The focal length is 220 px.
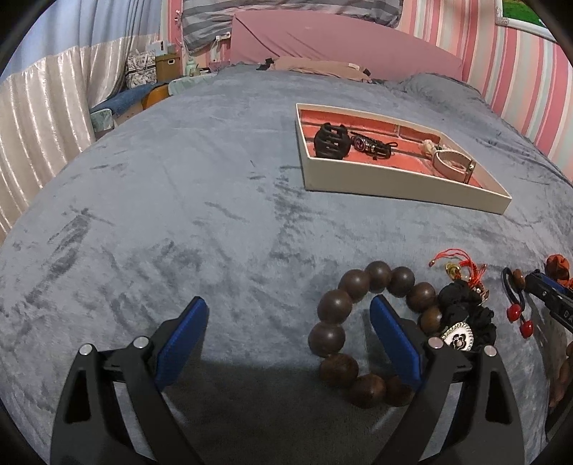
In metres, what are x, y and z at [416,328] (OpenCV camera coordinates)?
(0.057, 0.041, 0.079)

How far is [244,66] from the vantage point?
1.145 m

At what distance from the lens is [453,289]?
0.375 ft

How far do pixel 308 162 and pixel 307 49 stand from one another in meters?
1.712

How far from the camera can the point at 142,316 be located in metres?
0.109

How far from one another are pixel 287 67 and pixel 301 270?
1477mm

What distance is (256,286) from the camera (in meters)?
0.135

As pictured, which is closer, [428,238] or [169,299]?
[169,299]

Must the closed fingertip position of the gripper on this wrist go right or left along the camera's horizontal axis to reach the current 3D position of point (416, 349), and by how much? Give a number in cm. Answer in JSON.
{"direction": "right", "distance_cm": 5.0}

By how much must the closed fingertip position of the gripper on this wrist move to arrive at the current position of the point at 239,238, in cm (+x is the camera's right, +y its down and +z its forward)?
(-3.5, -3.2, 3.0)

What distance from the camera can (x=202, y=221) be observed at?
0.170 m

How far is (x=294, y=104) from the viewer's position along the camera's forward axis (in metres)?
0.460

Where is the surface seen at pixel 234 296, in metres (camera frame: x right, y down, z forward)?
(-0.032, 0.038, 0.128)

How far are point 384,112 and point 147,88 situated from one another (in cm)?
167.9

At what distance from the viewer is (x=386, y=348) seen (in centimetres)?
9.0

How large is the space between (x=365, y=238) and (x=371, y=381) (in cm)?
11.1

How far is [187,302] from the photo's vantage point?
0.121m

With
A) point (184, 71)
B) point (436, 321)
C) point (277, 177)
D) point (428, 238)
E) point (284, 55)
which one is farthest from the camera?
point (184, 71)

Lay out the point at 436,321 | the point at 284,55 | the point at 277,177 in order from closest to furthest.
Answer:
the point at 436,321 < the point at 277,177 < the point at 284,55

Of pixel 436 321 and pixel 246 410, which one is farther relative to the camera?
pixel 436 321

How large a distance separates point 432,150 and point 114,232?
442mm

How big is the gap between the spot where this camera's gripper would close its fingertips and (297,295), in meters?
0.007

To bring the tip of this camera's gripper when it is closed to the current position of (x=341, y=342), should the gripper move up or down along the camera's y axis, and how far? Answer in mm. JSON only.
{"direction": "down", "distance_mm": 21}

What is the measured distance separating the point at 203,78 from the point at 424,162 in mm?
1679

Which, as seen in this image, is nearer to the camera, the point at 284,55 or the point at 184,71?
the point at 284,55

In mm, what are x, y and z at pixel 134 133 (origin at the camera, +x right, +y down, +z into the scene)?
(-302, -200, 324)

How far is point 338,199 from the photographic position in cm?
20.3
